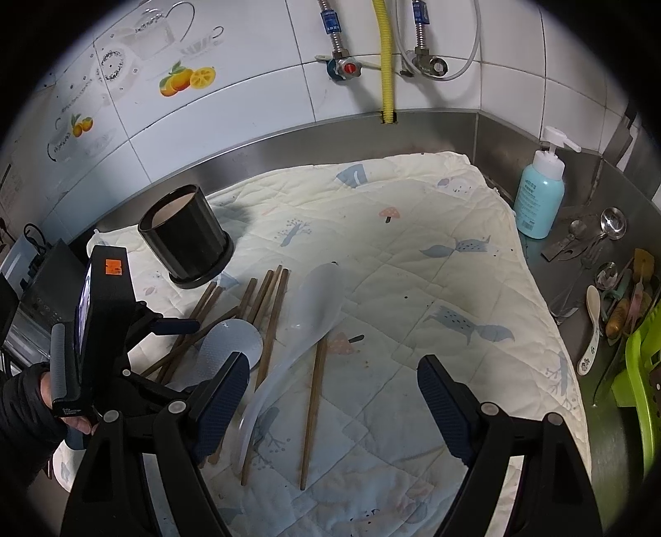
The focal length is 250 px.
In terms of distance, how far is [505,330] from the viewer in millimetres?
204

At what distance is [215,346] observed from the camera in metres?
0.241

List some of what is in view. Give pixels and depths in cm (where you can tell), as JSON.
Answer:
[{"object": "quilted patterned cloth", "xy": [413, 256], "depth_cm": 28.2}, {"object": "teal soap bottle", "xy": [537, 198], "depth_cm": 23.6}, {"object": "green dish rack", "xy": [645, 372]}]

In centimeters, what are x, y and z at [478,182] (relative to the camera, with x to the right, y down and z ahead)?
(23.1, -16.2, 32.7)

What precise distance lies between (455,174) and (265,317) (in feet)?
1.178

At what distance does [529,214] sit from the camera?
25.9 centimetres

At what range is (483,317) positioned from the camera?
218 millimetres

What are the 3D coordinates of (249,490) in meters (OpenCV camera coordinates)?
(-0.070, 0.174, 0.154)

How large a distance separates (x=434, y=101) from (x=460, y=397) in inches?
18.70

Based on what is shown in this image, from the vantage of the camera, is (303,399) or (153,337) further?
(153,337)

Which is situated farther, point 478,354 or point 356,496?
point 478,354

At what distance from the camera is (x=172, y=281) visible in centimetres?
32.1

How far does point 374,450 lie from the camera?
0.166 metres

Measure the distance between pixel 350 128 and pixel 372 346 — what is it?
13.23 inches

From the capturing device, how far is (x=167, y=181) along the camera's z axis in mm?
357

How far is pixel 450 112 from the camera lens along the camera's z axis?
0.336m

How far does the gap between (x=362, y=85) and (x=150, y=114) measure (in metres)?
0.361

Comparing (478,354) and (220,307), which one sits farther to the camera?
(220,307)
